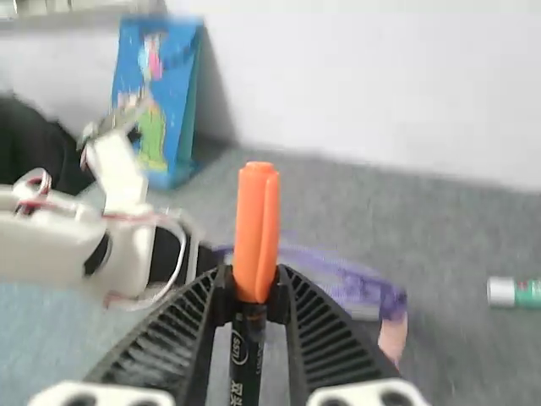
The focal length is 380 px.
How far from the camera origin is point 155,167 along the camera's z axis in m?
0.664

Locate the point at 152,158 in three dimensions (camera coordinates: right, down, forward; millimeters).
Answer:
(-220, -79, 666)

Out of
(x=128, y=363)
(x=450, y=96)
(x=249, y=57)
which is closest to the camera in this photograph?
(x=128, y=363)

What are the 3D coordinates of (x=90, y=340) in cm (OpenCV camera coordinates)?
(-22.4, 16.2, 45.4)

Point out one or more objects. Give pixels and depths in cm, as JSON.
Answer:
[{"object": "marker", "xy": [255, 229], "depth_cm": 11.3}]

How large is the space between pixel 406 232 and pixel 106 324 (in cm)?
38.8

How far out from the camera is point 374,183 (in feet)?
1.857

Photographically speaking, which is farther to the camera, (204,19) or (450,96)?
(204,19)

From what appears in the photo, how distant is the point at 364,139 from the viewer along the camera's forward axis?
0.588 metres

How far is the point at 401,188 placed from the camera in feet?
1.795

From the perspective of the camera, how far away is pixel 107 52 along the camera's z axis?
80.4 cm

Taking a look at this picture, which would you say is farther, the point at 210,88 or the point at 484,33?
the point at 210,88

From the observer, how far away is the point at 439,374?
347mm

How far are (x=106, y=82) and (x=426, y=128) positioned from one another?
71.3cm

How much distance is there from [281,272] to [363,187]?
1.526ft

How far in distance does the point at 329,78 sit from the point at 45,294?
504 millimetres

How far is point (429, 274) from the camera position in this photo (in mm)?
429

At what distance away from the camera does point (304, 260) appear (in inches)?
19.00
